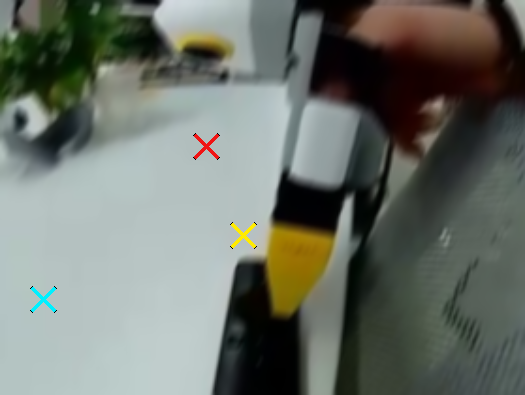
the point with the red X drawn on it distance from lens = 482 mm
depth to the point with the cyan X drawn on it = 186 mm
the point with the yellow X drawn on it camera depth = 253 mm
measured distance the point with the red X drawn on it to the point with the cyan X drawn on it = 333 mm
